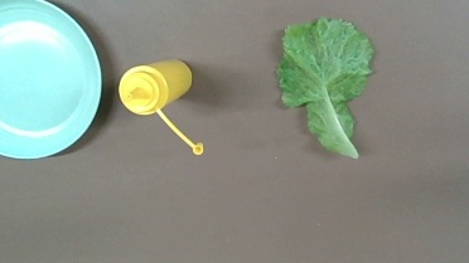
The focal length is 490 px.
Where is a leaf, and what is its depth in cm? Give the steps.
Location: (324, 69)
Edges: (314, 133), (333, 19)
Apparent size = √((333 - 314)² + (133 - 19)²) = 116 px
Real size ≈ 14.0 cm
Depth = focal length · real size / apparent size = 490 · 14.0 / 116 = 59.1 cm
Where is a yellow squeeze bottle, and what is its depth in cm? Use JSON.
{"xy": [148, 88], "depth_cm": 45.8}
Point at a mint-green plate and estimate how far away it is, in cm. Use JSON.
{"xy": [18, 71], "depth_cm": 60.0}
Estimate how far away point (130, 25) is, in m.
0.595
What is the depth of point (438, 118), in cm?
61.3
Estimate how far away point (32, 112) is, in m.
0.608
